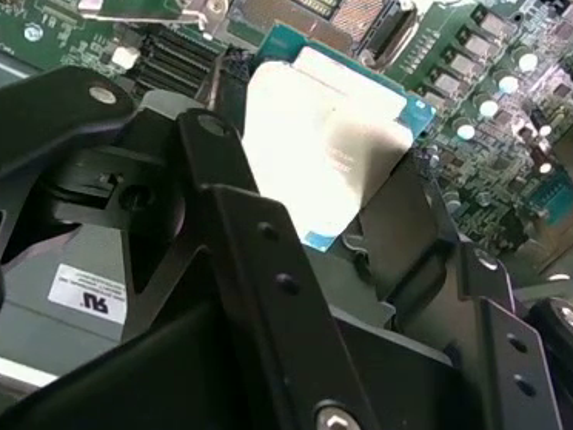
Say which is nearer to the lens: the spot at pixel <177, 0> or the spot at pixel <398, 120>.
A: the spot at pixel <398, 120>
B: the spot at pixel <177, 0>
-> A
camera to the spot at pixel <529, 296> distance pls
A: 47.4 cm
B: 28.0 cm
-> B
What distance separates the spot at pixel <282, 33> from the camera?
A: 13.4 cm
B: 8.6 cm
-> A
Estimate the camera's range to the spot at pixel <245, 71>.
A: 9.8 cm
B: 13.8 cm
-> B
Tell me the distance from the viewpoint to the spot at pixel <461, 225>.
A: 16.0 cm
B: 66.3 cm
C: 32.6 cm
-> C
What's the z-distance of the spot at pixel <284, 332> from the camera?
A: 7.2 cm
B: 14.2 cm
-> A
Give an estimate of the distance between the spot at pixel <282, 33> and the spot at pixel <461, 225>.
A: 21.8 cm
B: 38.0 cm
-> A
